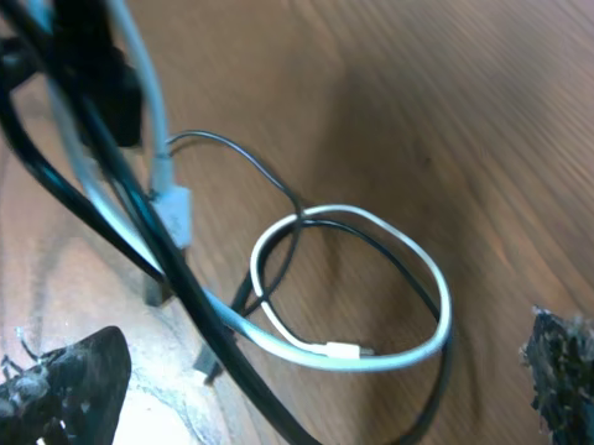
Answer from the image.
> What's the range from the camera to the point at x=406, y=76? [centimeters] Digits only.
29.6
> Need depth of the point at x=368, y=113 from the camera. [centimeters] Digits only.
28.2
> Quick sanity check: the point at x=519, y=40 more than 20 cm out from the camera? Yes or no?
Yes
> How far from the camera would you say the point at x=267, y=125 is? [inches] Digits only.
11.1
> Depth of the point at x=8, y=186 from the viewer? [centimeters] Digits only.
27.1
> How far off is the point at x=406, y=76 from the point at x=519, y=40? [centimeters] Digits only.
10.1
